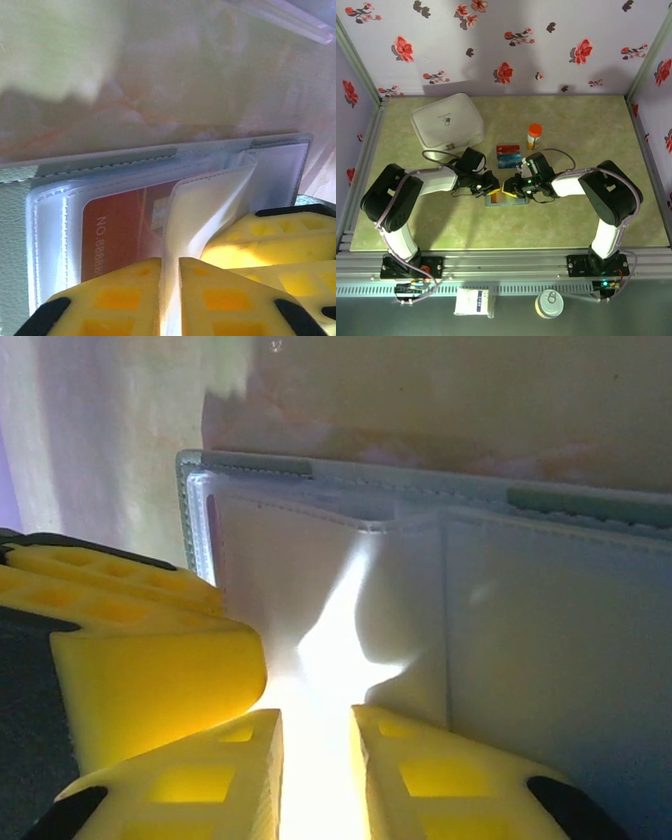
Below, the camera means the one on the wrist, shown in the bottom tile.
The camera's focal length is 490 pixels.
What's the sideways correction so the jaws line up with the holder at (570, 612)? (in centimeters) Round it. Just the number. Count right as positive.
3
